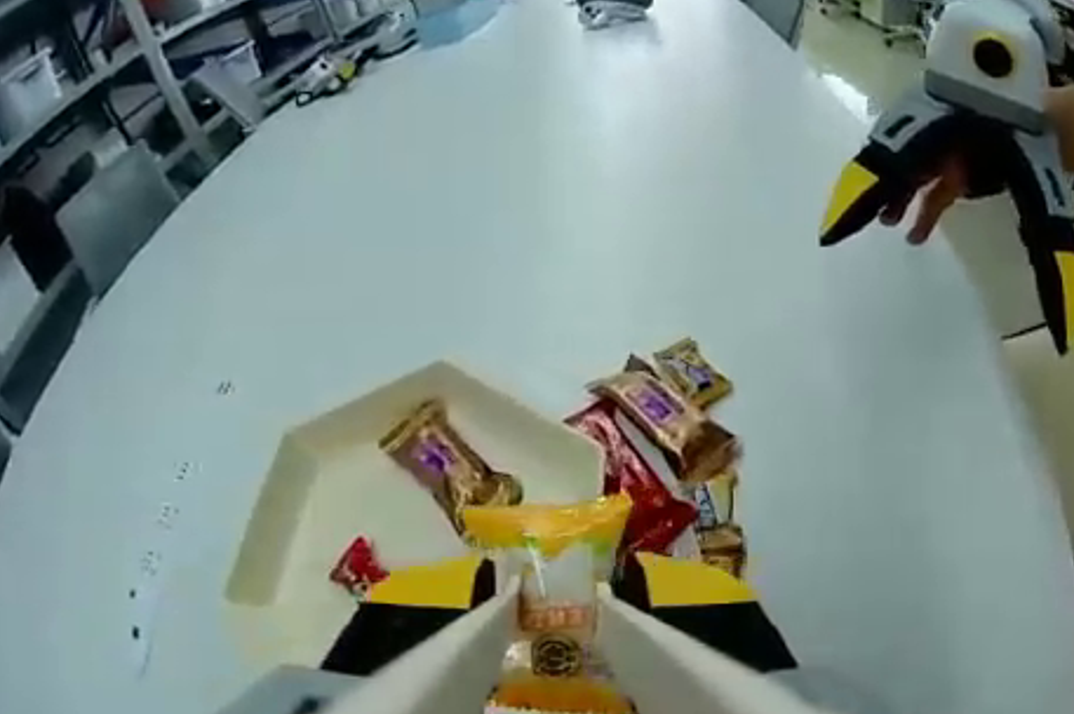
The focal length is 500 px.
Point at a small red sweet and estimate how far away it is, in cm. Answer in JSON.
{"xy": [356, 562], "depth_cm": 22.1}
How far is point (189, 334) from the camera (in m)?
0.437
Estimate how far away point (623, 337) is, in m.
0.304
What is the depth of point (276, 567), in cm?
22.9
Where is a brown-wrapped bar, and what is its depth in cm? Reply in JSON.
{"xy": [450, 463], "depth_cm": 24.2}
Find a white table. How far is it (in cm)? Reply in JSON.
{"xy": [494, 177], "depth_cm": 47.8}
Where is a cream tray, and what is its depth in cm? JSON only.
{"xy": [294, 482], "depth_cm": 26.0}
